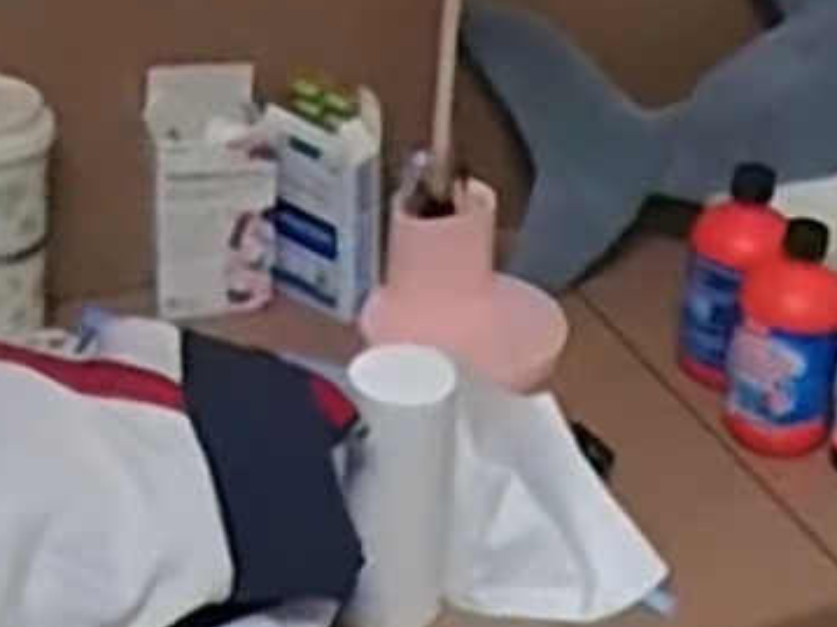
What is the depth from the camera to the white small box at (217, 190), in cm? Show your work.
Edges: (204, 63), (222, 316)
Physical size across the view: about 17.9 cm
Size in the image = sqrt((222 - 204)^2 + (316 - 63)^2) = 254 px
Focal length: about 1750 px
Depth = focal length * physical size / size in the image = 1750 * 17.9 / 254 = 123.3 cm
